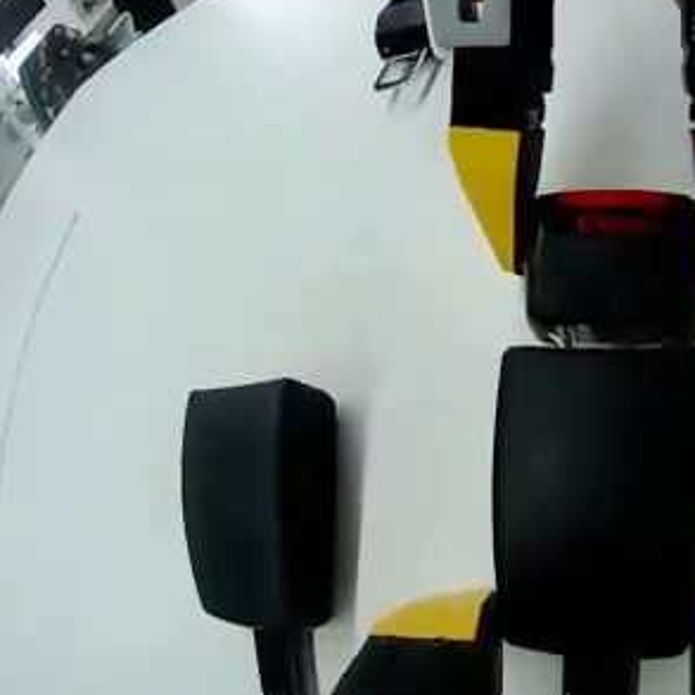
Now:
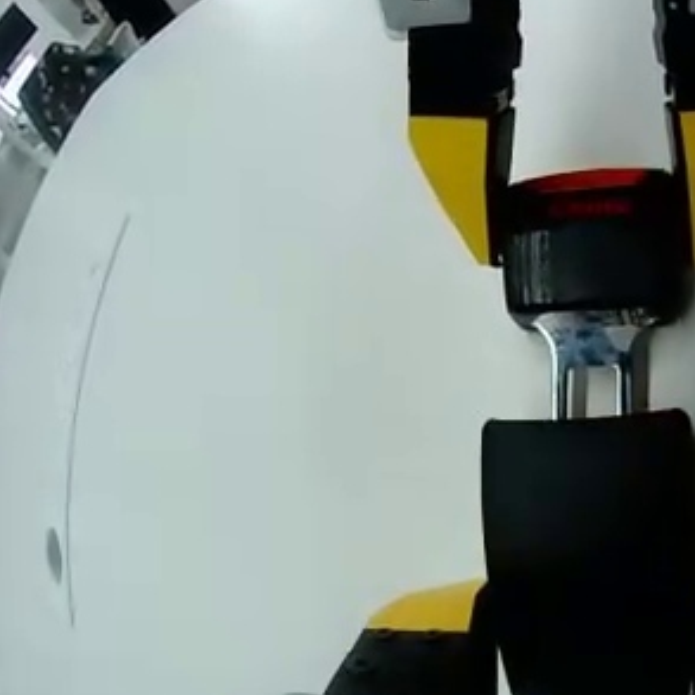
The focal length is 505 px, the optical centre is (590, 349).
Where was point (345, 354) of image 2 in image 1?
[179, 335]
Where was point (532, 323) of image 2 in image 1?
moved
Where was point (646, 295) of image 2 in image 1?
moved
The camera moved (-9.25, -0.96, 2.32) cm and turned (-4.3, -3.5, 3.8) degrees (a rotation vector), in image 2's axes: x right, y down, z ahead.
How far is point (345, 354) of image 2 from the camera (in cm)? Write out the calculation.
Same point in image 1: (179, 335)
Lens distortion: too large to triangulate
Depth: about 16.2 cm
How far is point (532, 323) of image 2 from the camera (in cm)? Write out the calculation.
Same point in image 1: it moved, so can't triangulate
Depth: about 14.0 cm
